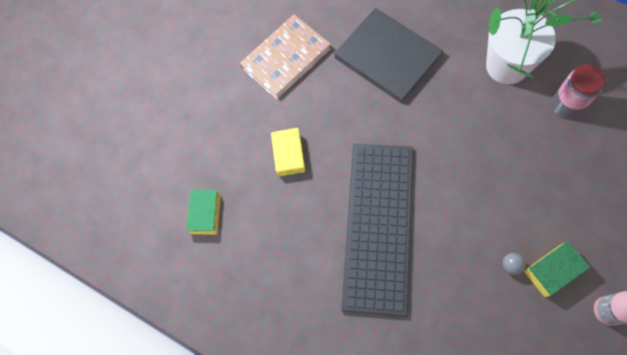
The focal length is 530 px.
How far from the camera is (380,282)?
1.069 metres

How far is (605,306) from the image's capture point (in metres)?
0.985

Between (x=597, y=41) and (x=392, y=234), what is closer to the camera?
(x=392, y=234)

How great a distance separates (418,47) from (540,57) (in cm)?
26.5

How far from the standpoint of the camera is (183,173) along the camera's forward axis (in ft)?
3.932

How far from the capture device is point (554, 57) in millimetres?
1211

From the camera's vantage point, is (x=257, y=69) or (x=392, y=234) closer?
(x=392, y=234)

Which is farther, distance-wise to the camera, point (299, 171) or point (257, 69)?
point (257, 69)

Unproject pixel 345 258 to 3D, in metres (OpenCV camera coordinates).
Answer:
(0.066, 0.166, 1.094)

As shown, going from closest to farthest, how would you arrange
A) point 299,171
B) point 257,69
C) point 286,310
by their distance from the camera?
point 286,310, point 299,171, point 257,69

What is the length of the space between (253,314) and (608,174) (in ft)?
2.597

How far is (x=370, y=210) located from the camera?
1.121 metres

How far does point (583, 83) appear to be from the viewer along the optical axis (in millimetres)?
1054

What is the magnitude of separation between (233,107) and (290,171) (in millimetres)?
222

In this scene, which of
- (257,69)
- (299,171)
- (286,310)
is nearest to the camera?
(286,310)

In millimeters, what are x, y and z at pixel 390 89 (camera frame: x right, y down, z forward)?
(173, -197, 1194)

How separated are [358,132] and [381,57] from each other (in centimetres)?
18.3

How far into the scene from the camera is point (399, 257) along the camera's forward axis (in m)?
1.082

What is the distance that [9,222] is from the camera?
1196mm

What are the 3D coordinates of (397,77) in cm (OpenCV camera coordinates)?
(18.9, -22.5, 120.2)

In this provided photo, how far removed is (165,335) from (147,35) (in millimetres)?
721

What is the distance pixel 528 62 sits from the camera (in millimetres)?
1082

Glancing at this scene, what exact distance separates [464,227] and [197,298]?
1.882 ft
